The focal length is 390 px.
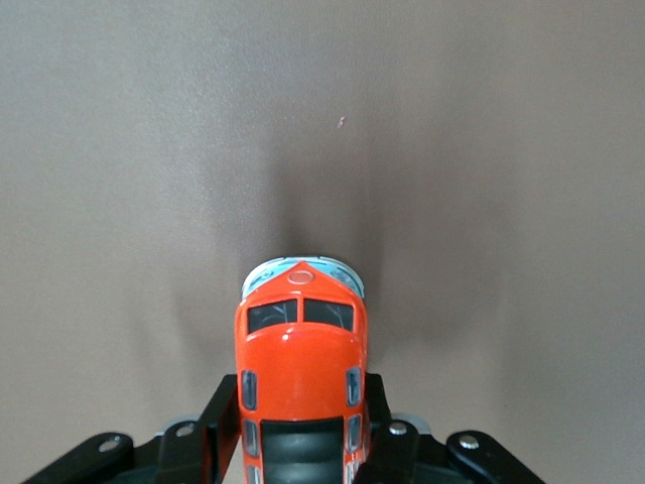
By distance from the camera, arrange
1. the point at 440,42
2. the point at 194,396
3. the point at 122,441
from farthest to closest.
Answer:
the point at 194,396, the point at 440,42, the point at 122,441

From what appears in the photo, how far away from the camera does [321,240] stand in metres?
0.171

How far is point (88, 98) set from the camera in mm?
152

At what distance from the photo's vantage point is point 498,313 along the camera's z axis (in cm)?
18.5

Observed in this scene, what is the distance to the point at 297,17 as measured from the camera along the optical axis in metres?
0.151

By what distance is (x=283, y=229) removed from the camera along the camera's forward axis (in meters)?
0.169

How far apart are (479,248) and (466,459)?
100 millimetres

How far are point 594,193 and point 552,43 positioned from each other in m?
0.067

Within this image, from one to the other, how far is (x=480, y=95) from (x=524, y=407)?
15.4cm

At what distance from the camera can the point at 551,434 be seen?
7.96 inches

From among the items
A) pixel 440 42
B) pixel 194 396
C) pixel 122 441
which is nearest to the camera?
pixel 122 441

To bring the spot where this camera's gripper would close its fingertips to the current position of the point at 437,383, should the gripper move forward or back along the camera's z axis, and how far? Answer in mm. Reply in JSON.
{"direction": "forward", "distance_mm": 27}

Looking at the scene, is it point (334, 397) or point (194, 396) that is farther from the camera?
point (194, 396)

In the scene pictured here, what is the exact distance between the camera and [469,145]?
0.544 feet

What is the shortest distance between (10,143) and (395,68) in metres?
0.157

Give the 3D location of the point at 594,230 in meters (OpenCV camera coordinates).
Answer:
(0.124, -0.007, 0.178)

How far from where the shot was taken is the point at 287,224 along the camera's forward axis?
0.553ft

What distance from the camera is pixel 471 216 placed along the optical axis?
0.173 metres

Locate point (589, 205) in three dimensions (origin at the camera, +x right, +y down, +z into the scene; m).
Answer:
(0.119, -0.019, 0.175)

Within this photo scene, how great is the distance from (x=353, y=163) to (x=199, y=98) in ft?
0.221

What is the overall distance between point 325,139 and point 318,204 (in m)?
0.027

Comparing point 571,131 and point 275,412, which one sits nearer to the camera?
point 275,412

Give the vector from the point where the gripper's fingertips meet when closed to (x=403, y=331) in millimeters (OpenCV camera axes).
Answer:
(47, -22, 19)

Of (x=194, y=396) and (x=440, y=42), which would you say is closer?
(x=440, y=42)

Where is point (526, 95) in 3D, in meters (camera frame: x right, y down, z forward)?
(0.084, -0.063, 0.163)

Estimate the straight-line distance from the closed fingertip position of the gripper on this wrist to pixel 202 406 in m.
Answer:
0.055

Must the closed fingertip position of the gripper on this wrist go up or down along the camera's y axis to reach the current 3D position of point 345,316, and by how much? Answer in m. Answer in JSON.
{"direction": "up", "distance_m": 0.039}
